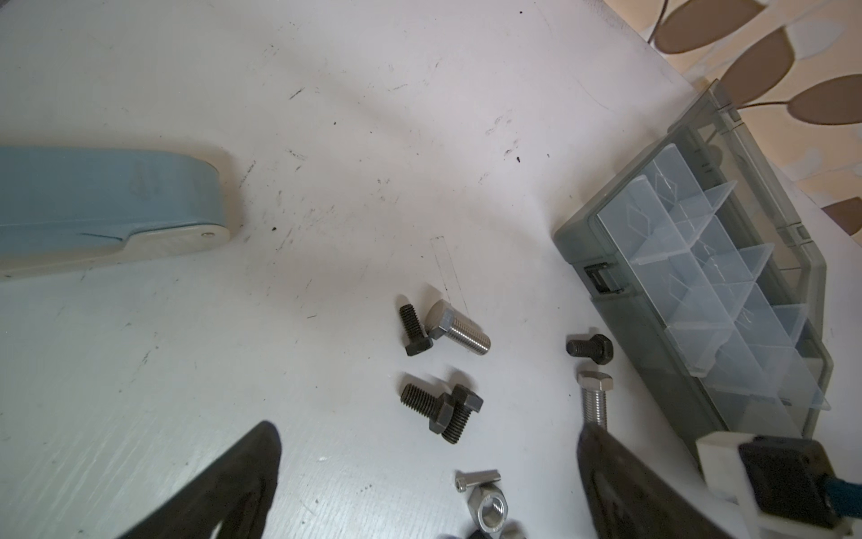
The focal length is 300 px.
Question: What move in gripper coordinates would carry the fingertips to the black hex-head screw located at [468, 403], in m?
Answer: 0.028 metres to the right / 0.081 metres down / 0.083 metres forward

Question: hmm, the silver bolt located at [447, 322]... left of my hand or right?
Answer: right

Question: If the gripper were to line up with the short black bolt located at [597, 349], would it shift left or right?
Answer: right

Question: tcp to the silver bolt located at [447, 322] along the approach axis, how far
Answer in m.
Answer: 0.109 metres

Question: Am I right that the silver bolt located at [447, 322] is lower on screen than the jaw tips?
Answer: nope

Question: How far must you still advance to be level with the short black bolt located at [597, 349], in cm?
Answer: 13.8 centimetres

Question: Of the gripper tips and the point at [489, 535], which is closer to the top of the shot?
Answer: the gripper tips

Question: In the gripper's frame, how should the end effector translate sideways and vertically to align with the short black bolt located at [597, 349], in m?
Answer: 0.145 metres to the right / 0.085 metres down

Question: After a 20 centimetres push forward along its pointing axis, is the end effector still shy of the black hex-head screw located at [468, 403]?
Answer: nope

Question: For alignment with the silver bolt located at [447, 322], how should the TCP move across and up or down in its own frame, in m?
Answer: 0.014 metres to the right / 0.036 metres down

